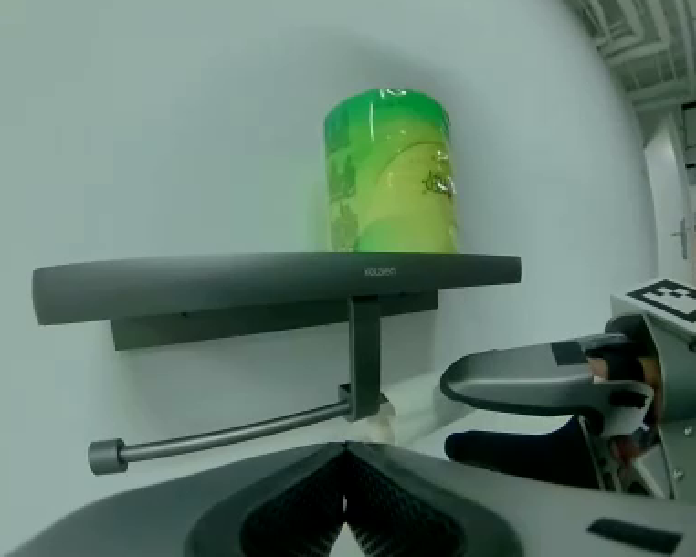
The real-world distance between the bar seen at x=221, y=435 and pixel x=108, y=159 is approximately 19.1 cm.
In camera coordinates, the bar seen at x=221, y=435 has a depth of 11.3 cm.
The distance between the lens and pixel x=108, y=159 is 14.6 cm.
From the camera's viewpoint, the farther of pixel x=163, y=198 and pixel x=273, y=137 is pixel x=273, y=137.
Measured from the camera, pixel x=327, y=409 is 14.1 cm away.
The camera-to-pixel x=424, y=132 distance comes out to 15.2 cm.
